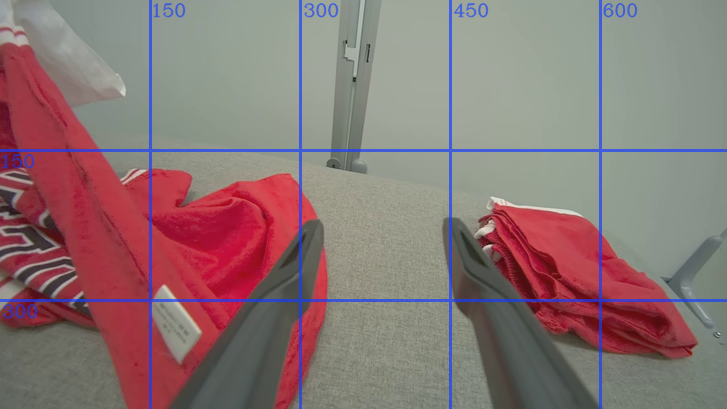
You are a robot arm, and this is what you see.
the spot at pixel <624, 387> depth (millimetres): 202
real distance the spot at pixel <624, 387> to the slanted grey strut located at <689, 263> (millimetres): 906
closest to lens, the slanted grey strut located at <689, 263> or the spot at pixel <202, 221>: spot at pixel <202, 221>
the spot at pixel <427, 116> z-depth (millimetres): 683
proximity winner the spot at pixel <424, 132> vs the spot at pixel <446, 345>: spot at pixel <446, 345>
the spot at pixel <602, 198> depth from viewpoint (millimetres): 720
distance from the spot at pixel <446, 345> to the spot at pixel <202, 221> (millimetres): 197
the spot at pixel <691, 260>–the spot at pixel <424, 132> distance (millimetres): 822
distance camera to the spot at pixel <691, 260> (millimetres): 759
